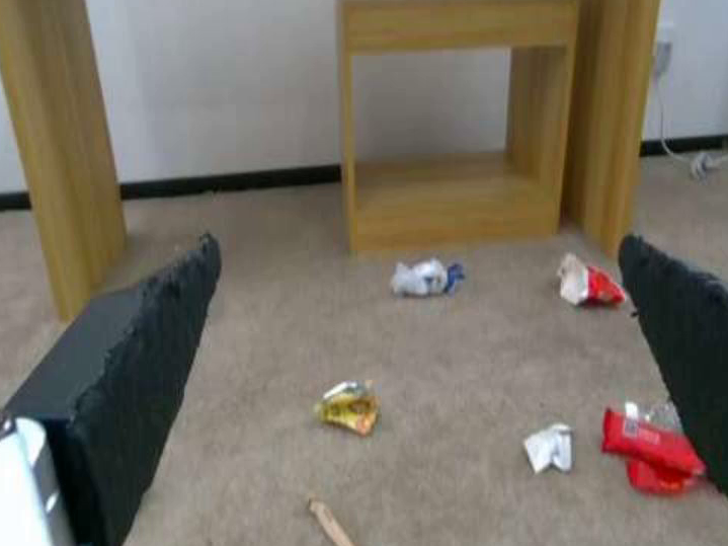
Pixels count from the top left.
> How far is point (x=538, y=153) from me, looking through this camera in metres? Answer in a sentence.
Point (x=538, y=153) appears at a camera distance of 1.36 meters.
> As seen in the photo, which lies farther from the camera: point (x=447, y=243) or point (x=305, y=63)? Answer in a sentence.
Checking point (x=447, y=243) against point (x=305, y=63), the farther from the camera turns out to be point (x=305, y=63).
> Which one's nearer, point (x=301, y=122) or point (x=480, y=43)? Answer in a sentence.
Between point (x=301, y=122) and point (x=480, y=43), the one that comes first in depth is point (x=480, y=43).
> Given point (x=245, y=145) and point (x=153, y=236), return the one closer to the camera. Answer in a sentence.
Between point (x=153, y=236) and point (x=245, y=145), the nearer to the camera turns out to be point (x=153, y=236).
